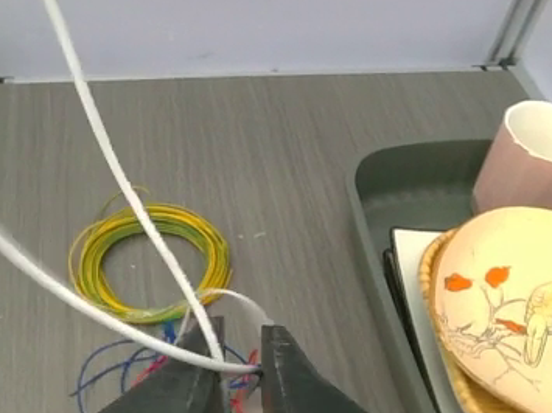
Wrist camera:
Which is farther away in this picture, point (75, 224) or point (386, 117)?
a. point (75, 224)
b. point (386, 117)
b
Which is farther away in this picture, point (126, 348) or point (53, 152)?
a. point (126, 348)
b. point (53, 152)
b
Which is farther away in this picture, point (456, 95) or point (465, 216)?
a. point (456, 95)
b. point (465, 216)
a
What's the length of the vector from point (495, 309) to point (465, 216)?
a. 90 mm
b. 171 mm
b
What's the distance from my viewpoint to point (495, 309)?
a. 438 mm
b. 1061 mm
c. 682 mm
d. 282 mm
a
